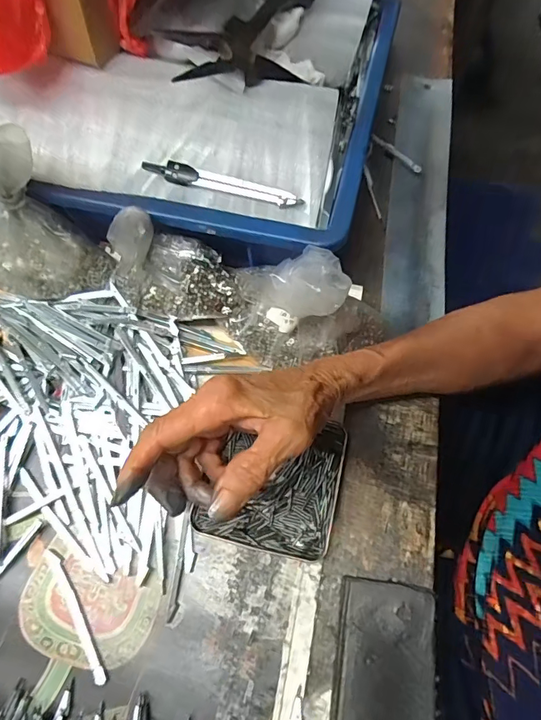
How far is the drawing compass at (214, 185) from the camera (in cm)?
31.6
